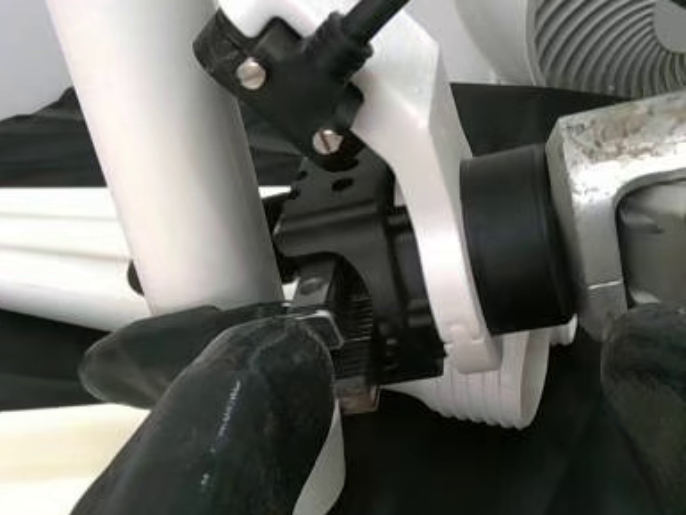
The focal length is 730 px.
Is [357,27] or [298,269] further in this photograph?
[298,269]

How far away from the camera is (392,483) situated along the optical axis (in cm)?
22.6

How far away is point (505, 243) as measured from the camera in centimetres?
15.5

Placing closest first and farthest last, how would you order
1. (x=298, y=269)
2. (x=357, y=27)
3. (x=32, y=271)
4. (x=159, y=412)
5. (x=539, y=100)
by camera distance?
(x=159, y=412)
(x=357, y=27)
(x=298, y=269)
(x=32, y=271)
(x=539, y=100)

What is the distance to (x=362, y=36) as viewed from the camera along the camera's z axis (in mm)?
128

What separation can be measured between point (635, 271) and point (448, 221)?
0.043 meters

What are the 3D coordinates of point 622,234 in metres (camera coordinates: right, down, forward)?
(0.060, -0.005, 0.151)

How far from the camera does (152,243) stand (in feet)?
0.548

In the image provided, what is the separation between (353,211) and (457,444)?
0.345 ft

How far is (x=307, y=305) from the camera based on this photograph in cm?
15.7

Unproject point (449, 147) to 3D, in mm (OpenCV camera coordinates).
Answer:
(23, -24, 157)

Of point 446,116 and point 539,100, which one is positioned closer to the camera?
point 446,116

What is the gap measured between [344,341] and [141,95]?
66 millimetres

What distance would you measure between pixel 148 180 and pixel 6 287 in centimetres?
14.6

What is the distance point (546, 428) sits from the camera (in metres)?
0.229

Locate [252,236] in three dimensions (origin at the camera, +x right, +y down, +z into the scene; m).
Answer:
(-0.021, -0.005, 0.171)

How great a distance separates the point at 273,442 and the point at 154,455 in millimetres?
14

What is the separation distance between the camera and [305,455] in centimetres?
9.1

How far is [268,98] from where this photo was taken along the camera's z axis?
0.137m

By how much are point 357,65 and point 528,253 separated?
55mm

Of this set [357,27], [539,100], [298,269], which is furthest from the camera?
[539,100]

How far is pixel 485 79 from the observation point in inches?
20.39

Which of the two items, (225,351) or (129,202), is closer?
(225,351)
